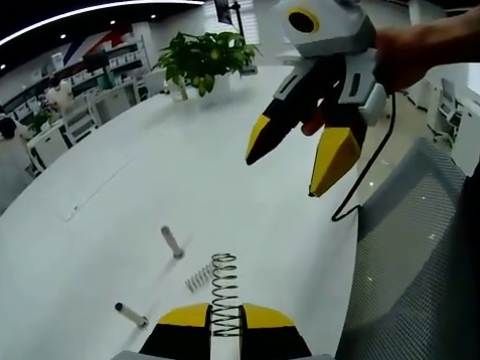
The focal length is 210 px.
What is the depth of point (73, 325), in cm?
22.3
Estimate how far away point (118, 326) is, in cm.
22.5
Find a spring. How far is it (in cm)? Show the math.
Pixel: (201, 278)
Edge pixels: (188, 288), (212, 269)
Span in pixels = √((212 - 188)² + (288 - 269)²) = 31 px
True span ≈ 4.0 cm
Distance = focal length · true span / span in pixels = 210 · 4.0 / 31 = 27.1 cm
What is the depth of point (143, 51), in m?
4.91
